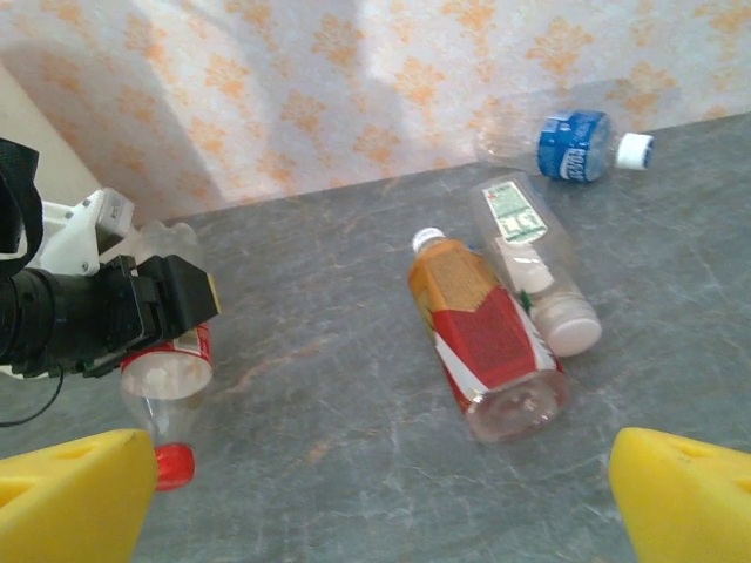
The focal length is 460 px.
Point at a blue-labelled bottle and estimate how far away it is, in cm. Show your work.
Position in the image: (572, 146)
Edges: (475, 146), (653, 146)
Size in pixels = 653 - 475 = 178 px
Actual size ≈ 16.9 cm
Distance = focal length × actual size / size in pixels = 460 × 16.9 / 178 = 43.7 cm
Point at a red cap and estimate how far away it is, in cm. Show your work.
Position in the image: (176, 460)
Edges: (174, 443), (175, 488)
Size in pixels = √((175 - 174)² + (488 - 443)²) = 45 px
Actual size ≈ 2.8 cm
Distance = focal length × actual size / size in pixels = 460 × 2.8 / 45 = 28.6 cm
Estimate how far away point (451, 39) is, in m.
0.453
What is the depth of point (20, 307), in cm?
25.1
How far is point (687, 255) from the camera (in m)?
0.351
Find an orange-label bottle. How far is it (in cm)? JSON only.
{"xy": [507, 380], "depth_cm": 26.0}
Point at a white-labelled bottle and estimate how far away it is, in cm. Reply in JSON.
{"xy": [528, 245], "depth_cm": 33.5}
